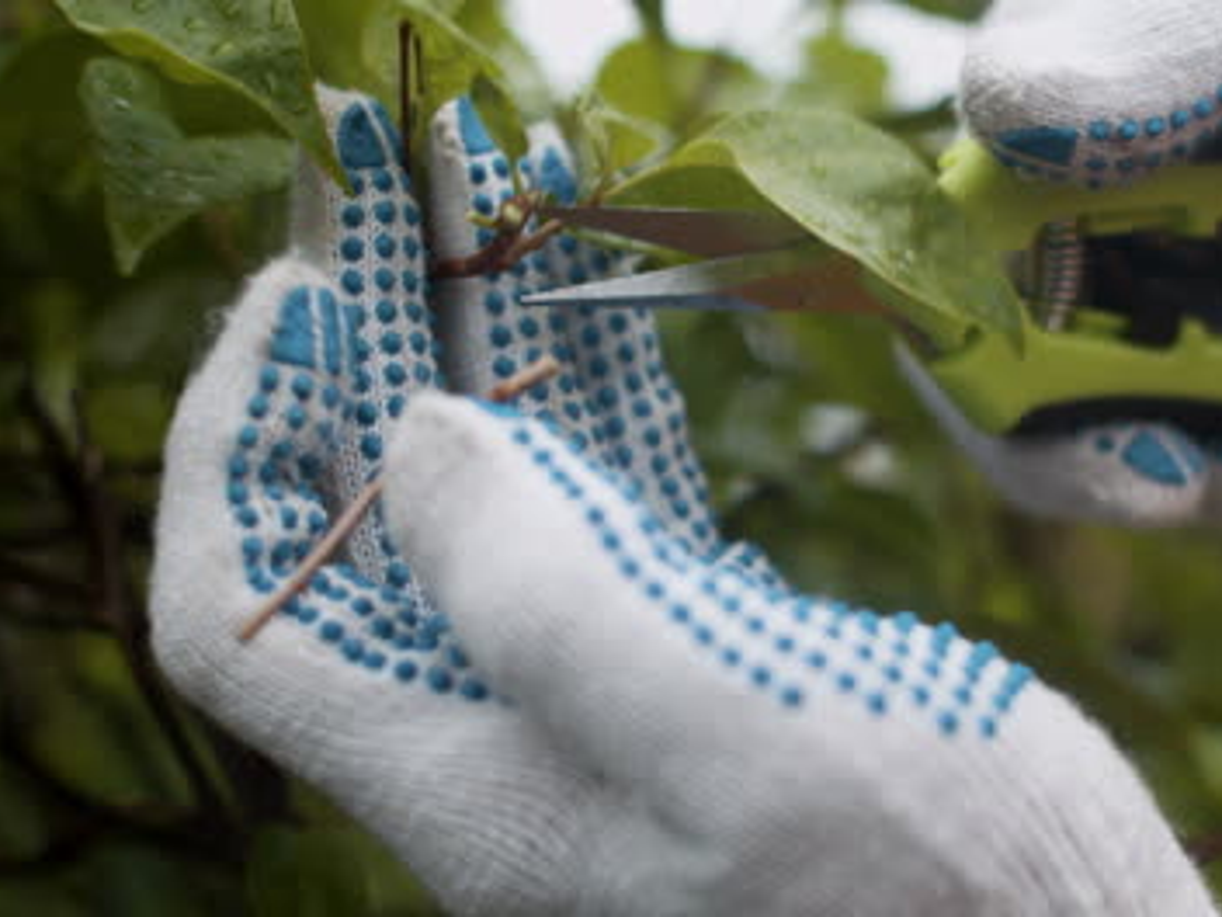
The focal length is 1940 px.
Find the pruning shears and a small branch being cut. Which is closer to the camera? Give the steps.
Pruning shears: at (1060, 307), depth ~ 41.3 cm
Small branch being cut: at (366, 505), depth ~ 32.9 cm
Depths: 32.9 < 41.3
Closer to the camera: small branch being cut
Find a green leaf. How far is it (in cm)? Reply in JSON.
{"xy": [848, 210], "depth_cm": 34.3}
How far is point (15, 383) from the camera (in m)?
0.460
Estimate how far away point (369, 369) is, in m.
0.349
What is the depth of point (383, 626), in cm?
33.3
